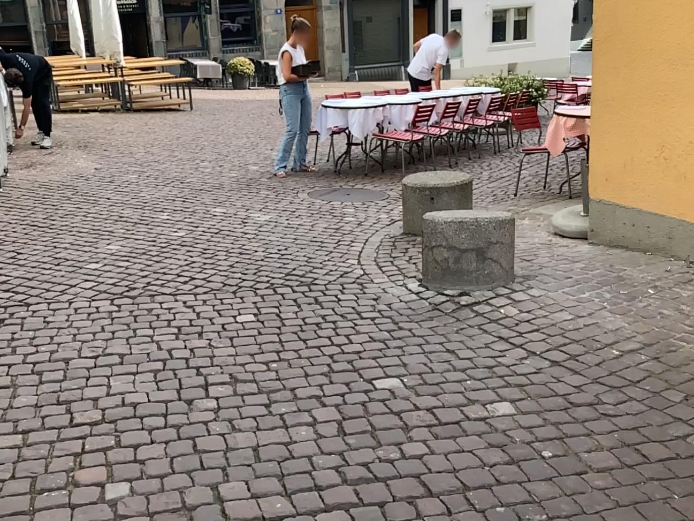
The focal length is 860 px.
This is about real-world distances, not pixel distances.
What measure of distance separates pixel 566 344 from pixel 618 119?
1.83 metres

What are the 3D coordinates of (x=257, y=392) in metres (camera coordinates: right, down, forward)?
(-0.35, 0.51, 3.33)

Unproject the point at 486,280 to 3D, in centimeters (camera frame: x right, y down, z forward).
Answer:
(73, 10, 455)

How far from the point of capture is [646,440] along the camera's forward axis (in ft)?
9.57

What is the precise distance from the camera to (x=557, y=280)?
4.61 m

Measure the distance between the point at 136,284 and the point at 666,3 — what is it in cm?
320

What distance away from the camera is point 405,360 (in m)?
3.63

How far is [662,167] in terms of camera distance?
480cm

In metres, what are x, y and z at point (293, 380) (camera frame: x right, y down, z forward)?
(-0.22, 0.48, 3.44)

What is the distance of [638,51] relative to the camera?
189 inches

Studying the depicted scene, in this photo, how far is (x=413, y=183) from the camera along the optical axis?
16.1 feet

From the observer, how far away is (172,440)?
294 centimetres

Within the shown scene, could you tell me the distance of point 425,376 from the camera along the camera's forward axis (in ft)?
11.4

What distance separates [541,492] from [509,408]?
1.91ft

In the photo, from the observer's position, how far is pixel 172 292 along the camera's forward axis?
4.57 metres

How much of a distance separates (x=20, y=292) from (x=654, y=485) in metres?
3.37
